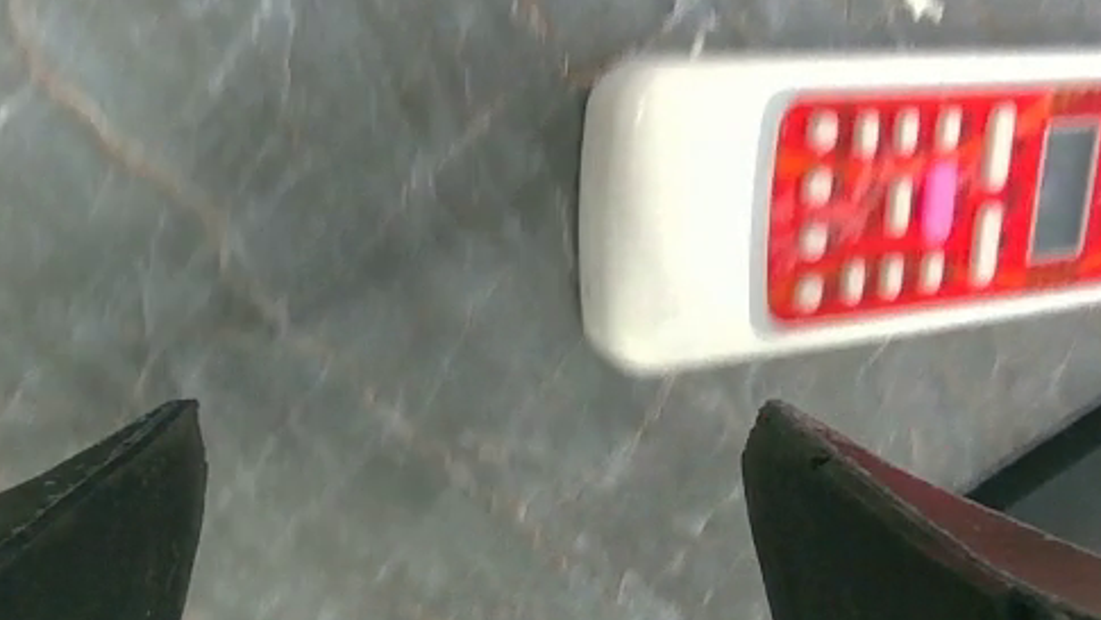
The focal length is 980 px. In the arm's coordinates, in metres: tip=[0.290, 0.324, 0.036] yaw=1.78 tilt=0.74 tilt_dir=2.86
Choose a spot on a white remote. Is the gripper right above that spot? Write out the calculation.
White remote: at (834, 200)
Going straight down, the gripper lands at: (420, 371)
Error right in the image ~ 0.072 m
Error up in the image ~ 0.029 m
Image right, in the arm's axes = (cos(yaw), sin(yaw)) = (cos(1.78), sin(1.78)) = (-0.208, 0.978)
Image up, in the arm's axes = (-sin(yaw), cos(yaw)) = (-0.978, -0.208)
Move = error right * image right + error up * image up = 0.072 * (-0.208, 0.978) + 0.029 * (-0.978, -0.208) = (-0.043, 0.064) m
Target = tip + move = (0.290, 0.324) + (-0.043, 0.064) = (0.247, 0.388) m
Distance to move = sqrt((-0.043)**2 + 0.064**2) = 0.077 m
Lined up (within 0.02 m)? 0.077 >= 0.02, so no
